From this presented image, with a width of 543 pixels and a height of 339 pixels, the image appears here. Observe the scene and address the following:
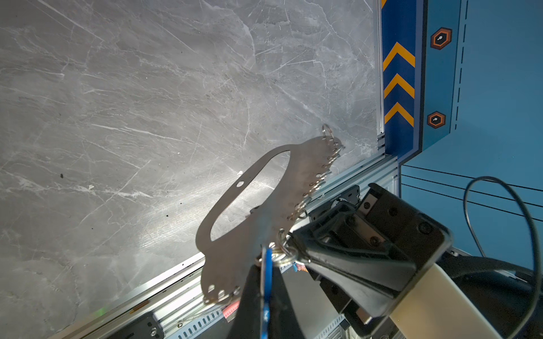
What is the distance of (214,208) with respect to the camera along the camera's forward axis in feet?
1.316

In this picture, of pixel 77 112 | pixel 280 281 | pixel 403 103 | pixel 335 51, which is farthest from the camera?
pixel 403 103

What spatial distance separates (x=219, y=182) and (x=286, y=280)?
342mm

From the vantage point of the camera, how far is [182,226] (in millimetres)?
378

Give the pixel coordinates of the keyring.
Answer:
[308,164]

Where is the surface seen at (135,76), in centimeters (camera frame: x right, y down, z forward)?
(-20.4, -13.3, 30.0)

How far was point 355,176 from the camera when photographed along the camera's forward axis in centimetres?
60.7

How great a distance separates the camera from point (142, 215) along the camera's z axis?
0.342m

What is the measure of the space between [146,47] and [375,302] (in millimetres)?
407

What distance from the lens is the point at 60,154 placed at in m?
0.277

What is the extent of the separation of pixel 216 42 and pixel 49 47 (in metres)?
0.228

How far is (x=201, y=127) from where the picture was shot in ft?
1.180

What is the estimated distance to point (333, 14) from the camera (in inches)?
17.69

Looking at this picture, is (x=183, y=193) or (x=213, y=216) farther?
(x=213, y=216)

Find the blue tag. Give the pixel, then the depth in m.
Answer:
(266, 273), 0.079 m

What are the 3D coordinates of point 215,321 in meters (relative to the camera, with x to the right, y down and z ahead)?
(-0.117, 0.350, 0.458)

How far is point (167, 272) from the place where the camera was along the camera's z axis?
1.260ft

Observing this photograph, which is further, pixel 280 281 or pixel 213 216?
pixel 213 216

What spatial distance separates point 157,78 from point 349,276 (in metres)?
0.362
